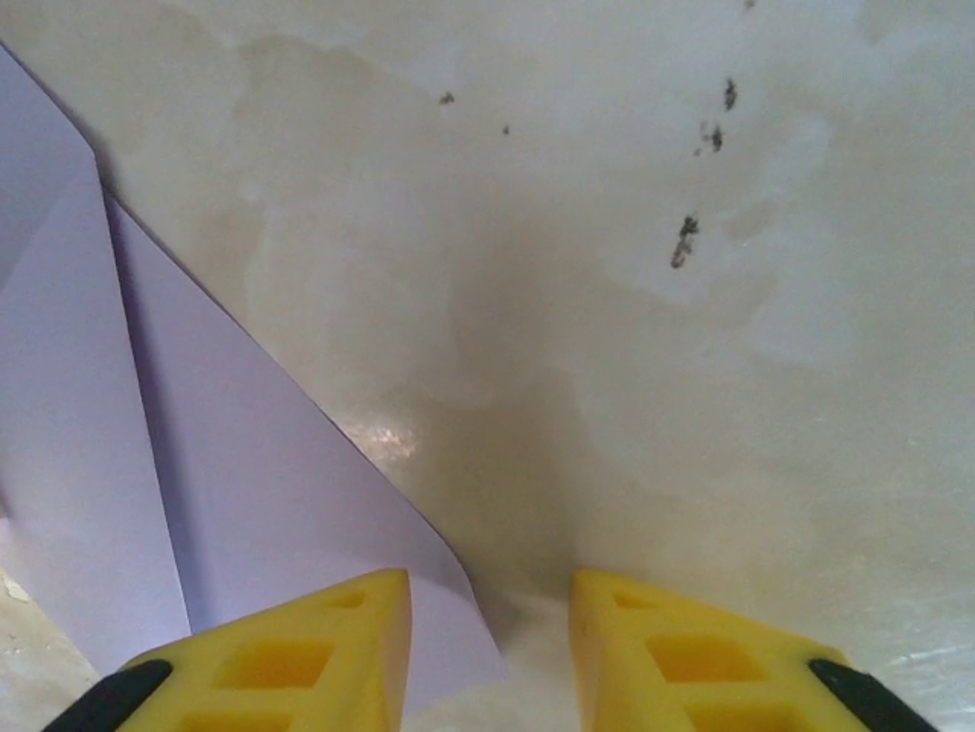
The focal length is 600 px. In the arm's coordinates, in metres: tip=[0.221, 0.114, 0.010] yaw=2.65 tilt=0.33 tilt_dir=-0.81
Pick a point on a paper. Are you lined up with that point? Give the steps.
Paper: at (180, 491)
Where the gripper would land: (498, 583)
Gap right in the picture ≈ -0.061 m
Gap up in the picture ≈ 0.007 m
Picture right, in the arm's axes = (cos(yaw), sin(yaw)) = (cos(2.65), sin(2.65)) = (-0.882, 0.472)
Picture up, in the arm's axes = (-sin(yaw), cos(yaw)) = (-0.472, -0.882)
Move = gap right * picture right + gap up * picture up = -0.061 * (-0.882, 0.472) + 0.007 * (-0.472, -0.882) = (0.050, -0.035) m
Target = tip + move = (0.221, 0.114) + (0.050, -0.035) = (0.271, 0.079) m
Distance to move = sqrt(0.050^2 + (-0.035)^2) = 0.061 m
Lined up (within 0.02 m)? 0.061 >= 0.02, so no
